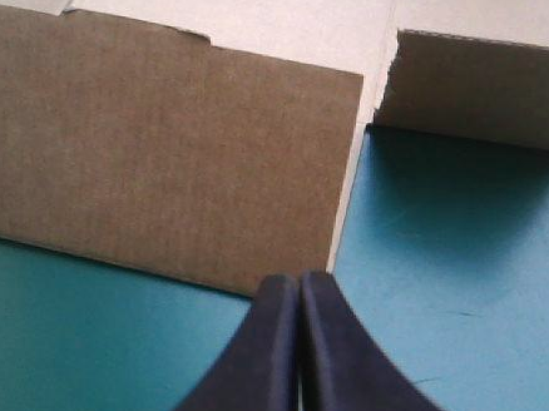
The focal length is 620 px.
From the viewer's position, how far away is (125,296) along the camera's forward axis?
265 millimetres

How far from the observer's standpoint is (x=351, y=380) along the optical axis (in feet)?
0.267

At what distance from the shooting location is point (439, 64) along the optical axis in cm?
25.4

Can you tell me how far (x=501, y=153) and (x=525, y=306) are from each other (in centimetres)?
7.8

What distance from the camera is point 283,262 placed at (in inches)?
10.07

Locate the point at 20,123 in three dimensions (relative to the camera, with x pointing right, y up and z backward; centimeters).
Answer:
(-10.2, 3.3, -25.3)

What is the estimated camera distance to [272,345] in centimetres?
9.1

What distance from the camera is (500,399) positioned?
0.240 m

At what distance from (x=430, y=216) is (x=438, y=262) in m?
0.023

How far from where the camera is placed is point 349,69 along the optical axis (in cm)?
32.8

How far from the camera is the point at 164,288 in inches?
10.49

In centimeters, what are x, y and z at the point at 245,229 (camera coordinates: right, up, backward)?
(-1.2, -1.0, -25.4)

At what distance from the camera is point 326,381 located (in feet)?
0.267

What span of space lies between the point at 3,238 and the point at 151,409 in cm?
10.3

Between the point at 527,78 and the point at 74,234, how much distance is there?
19.9 cm

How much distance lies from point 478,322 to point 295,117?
0.112 meters

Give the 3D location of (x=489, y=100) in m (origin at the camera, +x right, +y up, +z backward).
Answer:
(0.095, 0.046, -0.269)

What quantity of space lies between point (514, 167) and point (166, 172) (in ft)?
0.538
